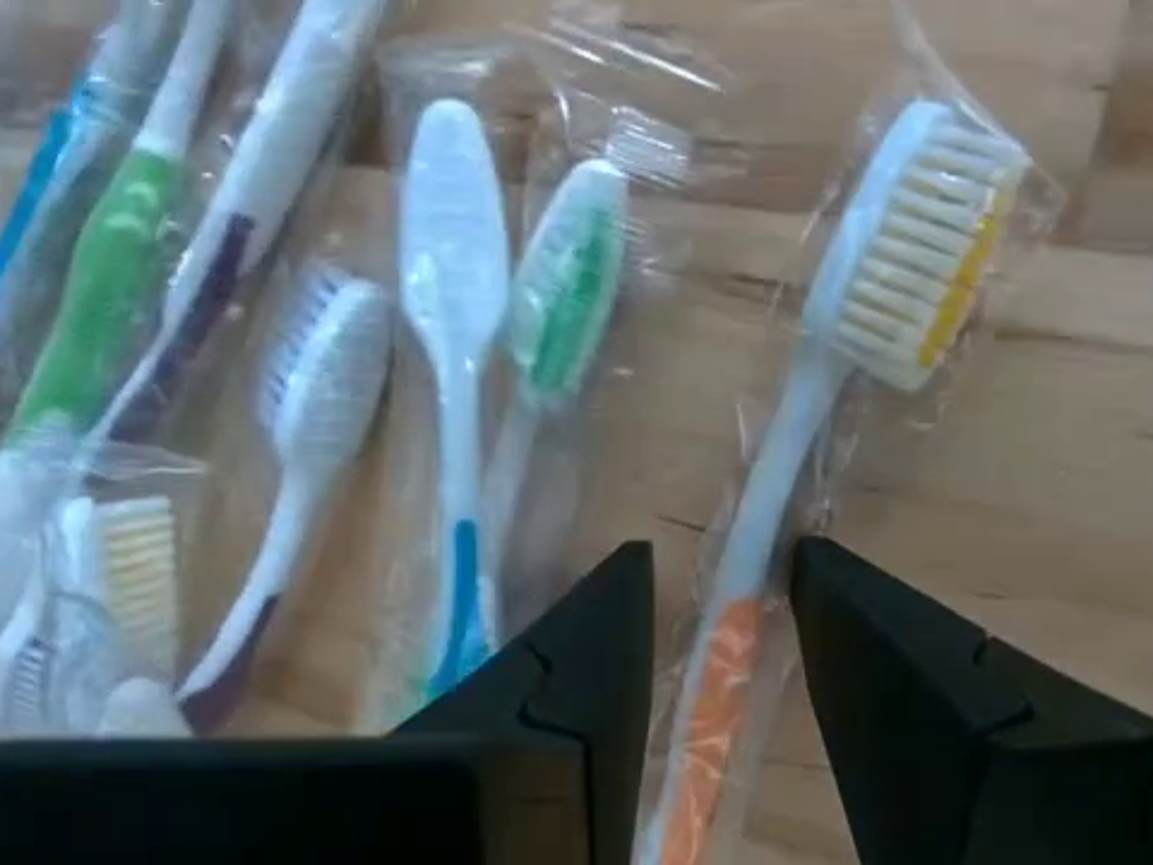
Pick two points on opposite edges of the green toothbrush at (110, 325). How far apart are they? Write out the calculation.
Physical size ≈ 1.5 cm
Edges: (60, 306), (139, 336)
Apparent size = √((139 - 60)² + (336 - 306)²) = 85 px
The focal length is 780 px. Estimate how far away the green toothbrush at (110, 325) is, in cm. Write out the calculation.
Depth = focal length × physical size / apparent size = 780 × 1.5 / 85 = 13.8 cm
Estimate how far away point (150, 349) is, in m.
0.129
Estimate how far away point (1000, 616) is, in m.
0.096
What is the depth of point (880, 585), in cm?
8.7
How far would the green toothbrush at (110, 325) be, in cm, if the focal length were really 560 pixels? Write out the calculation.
Depth = focal length × physical size / apparent size = 560 × 1.5 / 85 = 9.9 cm
